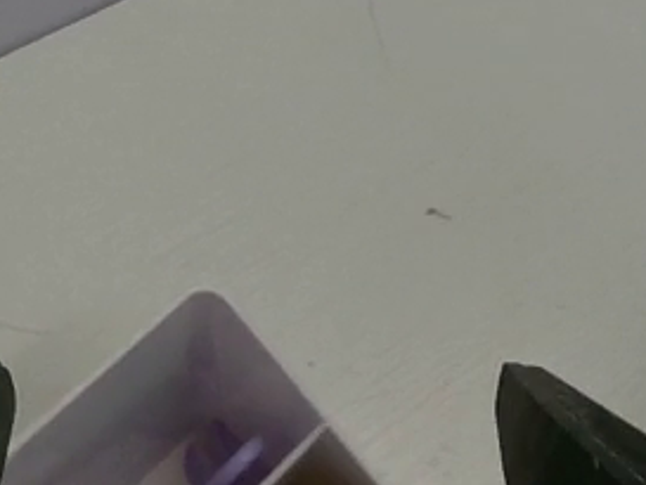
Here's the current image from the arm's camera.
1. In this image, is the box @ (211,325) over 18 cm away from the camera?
Yes
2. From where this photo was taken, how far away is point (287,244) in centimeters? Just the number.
39.9
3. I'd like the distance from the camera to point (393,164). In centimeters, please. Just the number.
42.1
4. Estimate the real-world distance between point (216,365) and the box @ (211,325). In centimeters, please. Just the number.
2.6
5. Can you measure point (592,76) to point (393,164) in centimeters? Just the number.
11.2
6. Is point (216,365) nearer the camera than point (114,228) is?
Yes
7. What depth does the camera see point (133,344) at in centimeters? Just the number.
23.4
